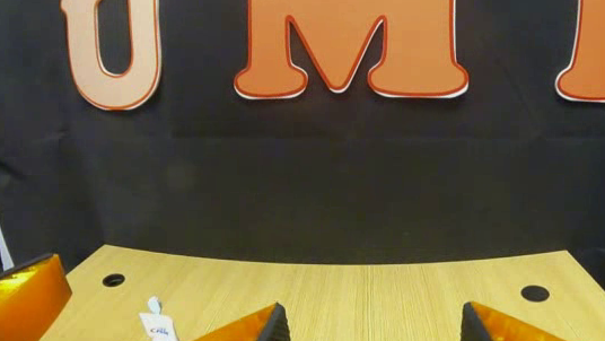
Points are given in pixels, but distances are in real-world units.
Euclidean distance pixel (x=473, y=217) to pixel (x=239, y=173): 428 millimeters
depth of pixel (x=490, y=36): 437 millimeters
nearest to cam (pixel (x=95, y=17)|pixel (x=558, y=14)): pixel (x=558, y=14)
